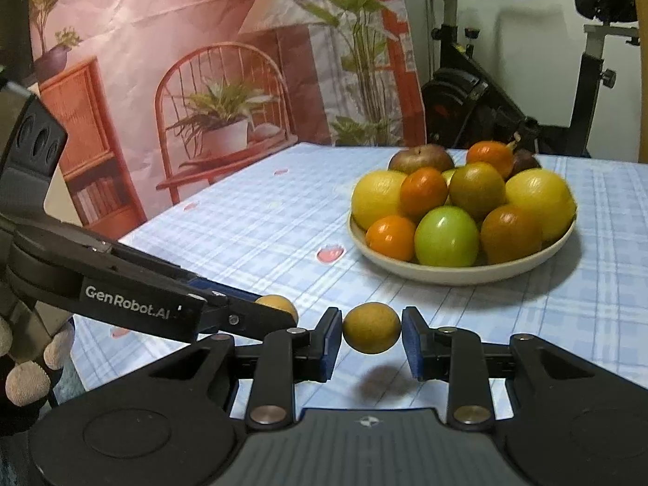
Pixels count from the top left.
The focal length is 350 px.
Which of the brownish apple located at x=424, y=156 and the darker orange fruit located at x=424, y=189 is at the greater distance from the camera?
the brownish apple
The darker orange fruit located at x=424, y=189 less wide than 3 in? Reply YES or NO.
YES
